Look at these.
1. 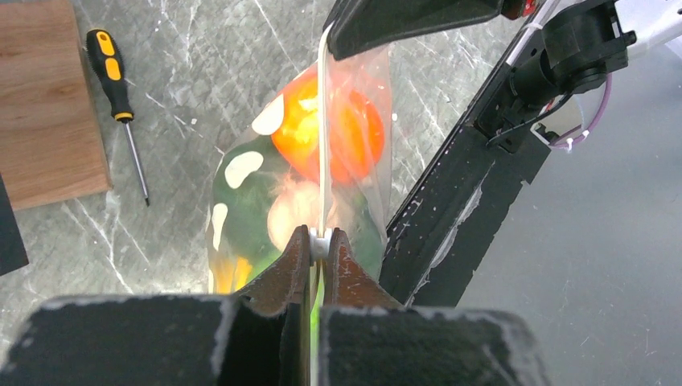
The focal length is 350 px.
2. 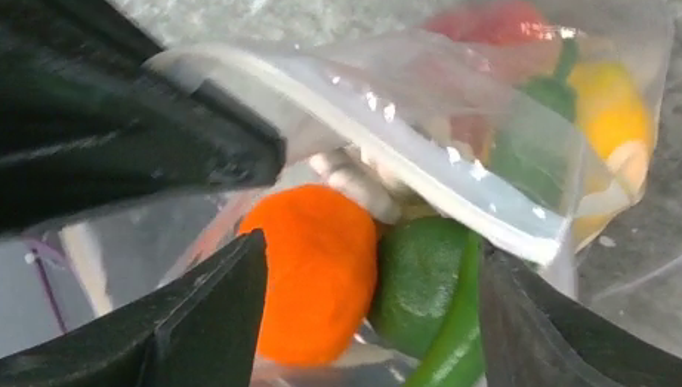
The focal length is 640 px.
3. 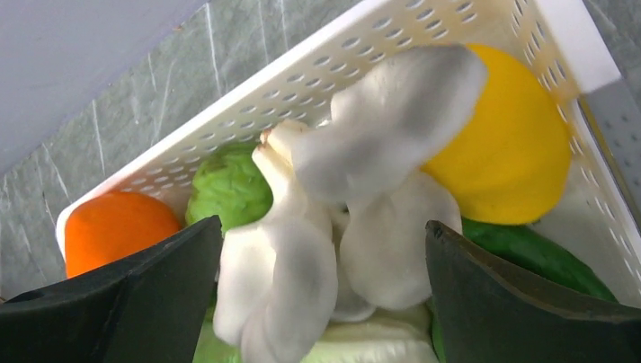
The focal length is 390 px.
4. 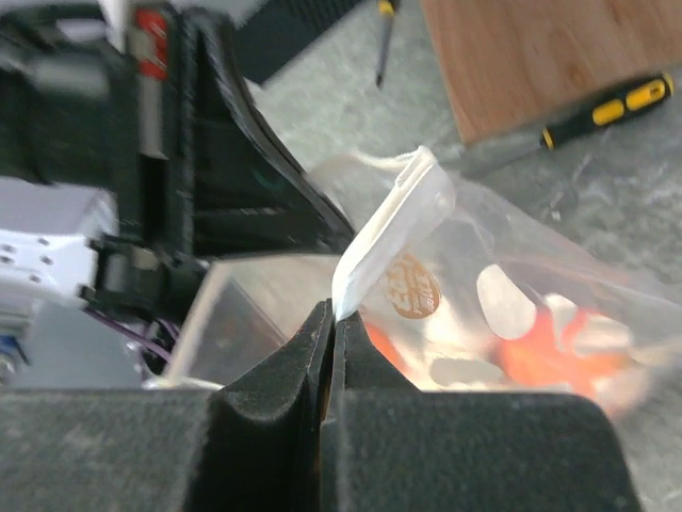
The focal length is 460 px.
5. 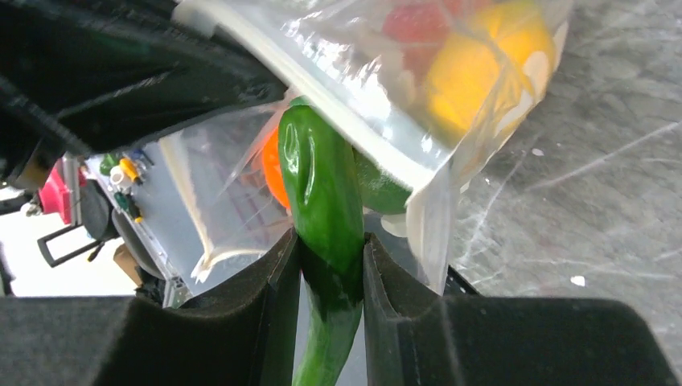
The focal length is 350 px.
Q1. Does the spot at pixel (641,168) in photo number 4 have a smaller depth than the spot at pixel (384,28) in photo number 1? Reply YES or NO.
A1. NO

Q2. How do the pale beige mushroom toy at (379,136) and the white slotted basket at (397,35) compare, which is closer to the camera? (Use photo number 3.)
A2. pale beige mushroom toy

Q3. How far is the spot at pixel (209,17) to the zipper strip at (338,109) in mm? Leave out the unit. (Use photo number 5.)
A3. 57

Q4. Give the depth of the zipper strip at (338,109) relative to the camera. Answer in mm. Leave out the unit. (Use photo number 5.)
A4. 106

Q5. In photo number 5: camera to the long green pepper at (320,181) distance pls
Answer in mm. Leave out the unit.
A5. 117

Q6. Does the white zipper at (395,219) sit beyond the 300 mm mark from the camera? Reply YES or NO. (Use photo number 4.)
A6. NO

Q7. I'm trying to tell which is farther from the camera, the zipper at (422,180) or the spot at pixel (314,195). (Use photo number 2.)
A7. spot at pixel (314,195)

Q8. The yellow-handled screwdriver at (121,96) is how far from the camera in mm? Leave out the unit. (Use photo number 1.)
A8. 372

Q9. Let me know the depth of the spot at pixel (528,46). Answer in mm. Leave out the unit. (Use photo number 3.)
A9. 154

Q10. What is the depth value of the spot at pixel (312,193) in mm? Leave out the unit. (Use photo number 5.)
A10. 119

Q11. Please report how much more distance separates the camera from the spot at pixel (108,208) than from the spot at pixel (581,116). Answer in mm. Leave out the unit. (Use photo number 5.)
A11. 1309

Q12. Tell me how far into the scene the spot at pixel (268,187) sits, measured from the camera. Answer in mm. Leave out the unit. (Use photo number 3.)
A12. 197

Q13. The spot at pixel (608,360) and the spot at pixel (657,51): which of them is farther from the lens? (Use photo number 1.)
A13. spot at pixel (657,51)

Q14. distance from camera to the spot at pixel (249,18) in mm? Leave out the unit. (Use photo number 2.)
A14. 454

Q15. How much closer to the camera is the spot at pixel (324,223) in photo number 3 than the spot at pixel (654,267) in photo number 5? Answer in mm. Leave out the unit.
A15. 90

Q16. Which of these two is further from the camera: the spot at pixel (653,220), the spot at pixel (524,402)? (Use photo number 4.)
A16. spot at pixel (653,220)

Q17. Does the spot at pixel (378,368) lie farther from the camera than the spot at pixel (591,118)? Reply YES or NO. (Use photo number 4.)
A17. NO

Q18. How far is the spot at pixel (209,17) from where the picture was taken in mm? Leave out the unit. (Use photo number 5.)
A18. 118

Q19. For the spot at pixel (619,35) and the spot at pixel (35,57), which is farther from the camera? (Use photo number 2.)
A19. spot at pixel (619,35)

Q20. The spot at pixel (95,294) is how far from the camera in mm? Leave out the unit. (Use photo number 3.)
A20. 78

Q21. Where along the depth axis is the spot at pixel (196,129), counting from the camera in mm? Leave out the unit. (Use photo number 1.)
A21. 397

